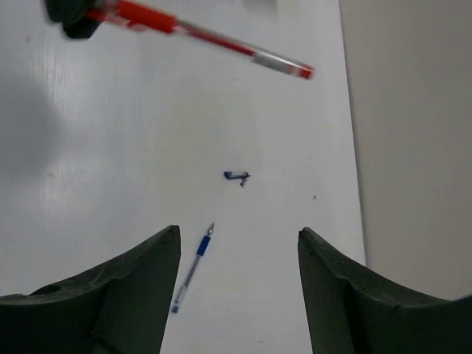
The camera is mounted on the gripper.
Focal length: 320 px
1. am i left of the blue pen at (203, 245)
nope
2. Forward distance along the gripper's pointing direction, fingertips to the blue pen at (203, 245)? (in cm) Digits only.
15.8
